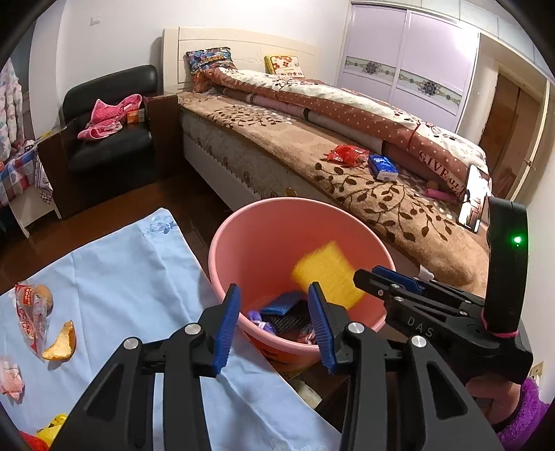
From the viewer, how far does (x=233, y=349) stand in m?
0.179

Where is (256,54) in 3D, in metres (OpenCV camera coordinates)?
(-0.183, -1.713, 1.479)

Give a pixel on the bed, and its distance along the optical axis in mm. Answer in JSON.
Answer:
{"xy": [381, 194], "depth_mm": 412}

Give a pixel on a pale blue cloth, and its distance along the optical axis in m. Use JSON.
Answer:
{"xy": [121, 271], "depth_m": 0.220}

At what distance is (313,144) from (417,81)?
237.8cm

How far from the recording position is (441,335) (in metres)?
0.085

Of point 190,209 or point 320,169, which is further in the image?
point 190,209

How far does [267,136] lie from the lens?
1.961ft

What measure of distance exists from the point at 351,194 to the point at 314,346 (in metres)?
0.346

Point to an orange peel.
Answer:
[62,341]

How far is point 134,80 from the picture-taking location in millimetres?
1008

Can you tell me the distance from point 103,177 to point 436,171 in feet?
4.997

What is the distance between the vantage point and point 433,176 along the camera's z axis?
447 mm

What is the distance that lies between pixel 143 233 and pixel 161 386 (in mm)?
199

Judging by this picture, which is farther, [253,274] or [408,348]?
[253,274]

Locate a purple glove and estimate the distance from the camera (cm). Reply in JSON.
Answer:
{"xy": [257, 317], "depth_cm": 38.7}

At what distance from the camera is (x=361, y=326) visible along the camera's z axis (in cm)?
7.5

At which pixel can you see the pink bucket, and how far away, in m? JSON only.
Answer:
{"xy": [242, 250], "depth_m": 0.290}

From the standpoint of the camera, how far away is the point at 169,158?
3.805 feet

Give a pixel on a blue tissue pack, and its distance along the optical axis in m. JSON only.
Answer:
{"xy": [383, 167], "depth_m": 0.438}

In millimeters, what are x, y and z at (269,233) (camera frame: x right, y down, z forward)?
(-10, -2, 324)

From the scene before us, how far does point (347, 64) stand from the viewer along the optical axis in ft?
6.995

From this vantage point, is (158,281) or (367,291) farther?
(158,281)
